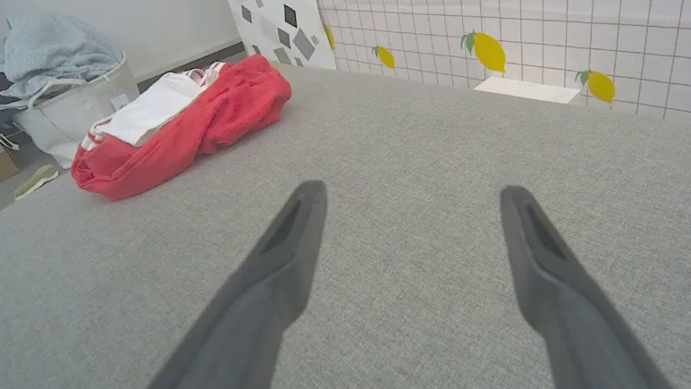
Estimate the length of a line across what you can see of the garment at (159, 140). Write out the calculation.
True size ≈ 21.6 cm
Edge pixels: (77, 182), (284, 78)
Apparent size = √((284 − 77)² + (182 − 78)²) = 232 px
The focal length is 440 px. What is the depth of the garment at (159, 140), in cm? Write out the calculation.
Distance from the camera = focal length × true size ÷ apparent size = 440 × 21.6 ÷ 232 = 41.0 cm
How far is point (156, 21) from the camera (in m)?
1.836
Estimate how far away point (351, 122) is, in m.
0.439
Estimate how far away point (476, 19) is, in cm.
99.1
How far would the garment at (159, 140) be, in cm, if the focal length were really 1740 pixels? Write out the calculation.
Distance from the camera = focal length × true size ÷ apparent size = 1740 × 21.6 ÷ 232 = 162.0 cm
